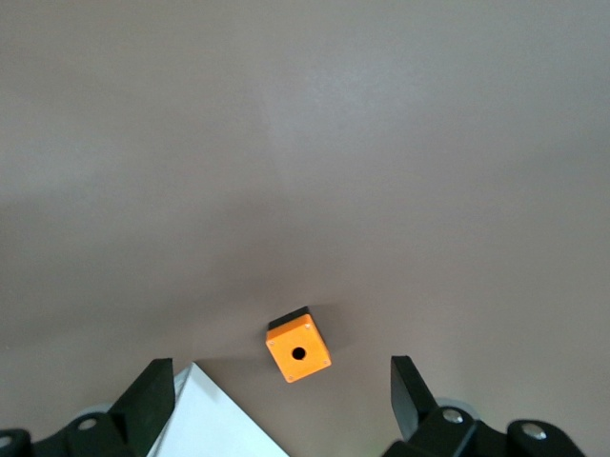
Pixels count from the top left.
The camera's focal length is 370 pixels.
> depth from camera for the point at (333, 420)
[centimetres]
64.1 cm
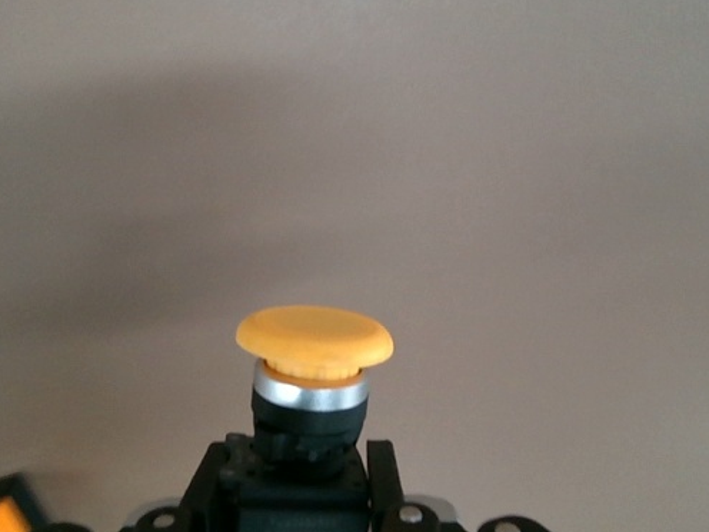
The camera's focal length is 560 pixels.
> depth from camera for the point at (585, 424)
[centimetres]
49.3 cm
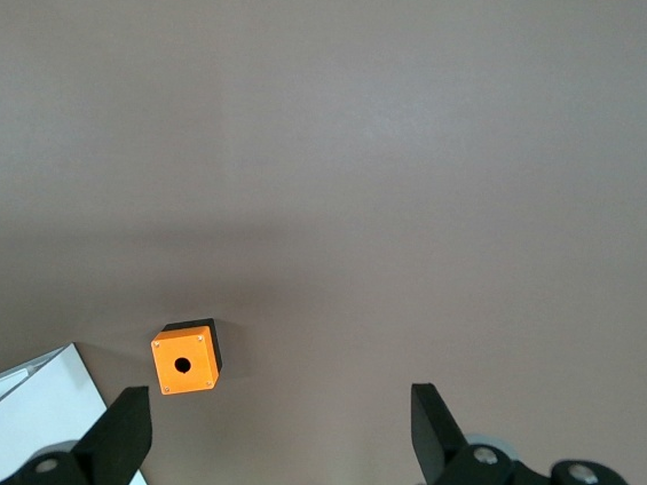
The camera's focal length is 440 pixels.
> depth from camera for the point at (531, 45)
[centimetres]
57.7 cm
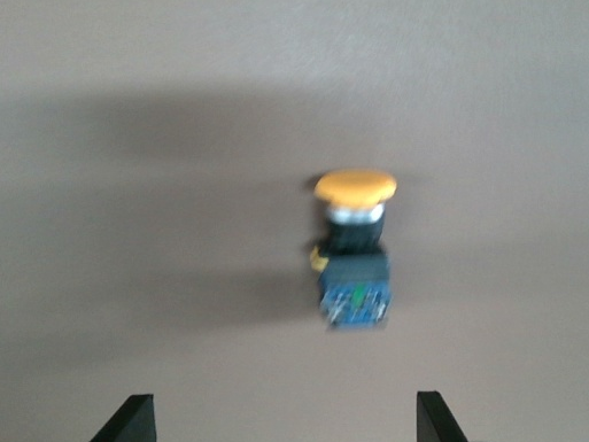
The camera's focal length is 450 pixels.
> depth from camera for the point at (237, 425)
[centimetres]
26.7 cm
